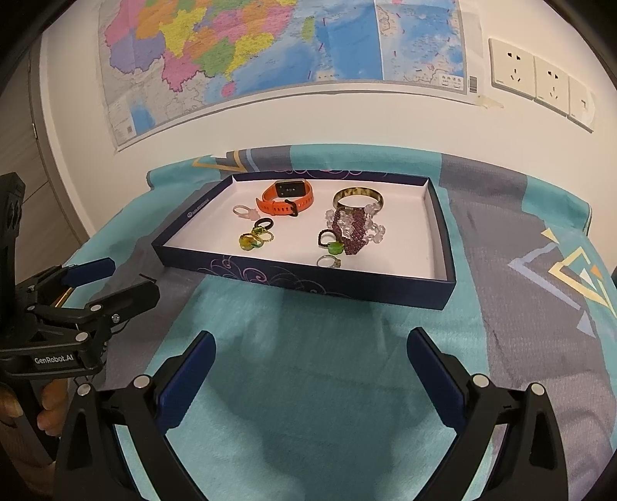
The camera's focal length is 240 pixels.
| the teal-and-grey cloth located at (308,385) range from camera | 13 centimetres |
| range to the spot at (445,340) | 14 centimetres |
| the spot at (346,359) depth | 14 centimetres |
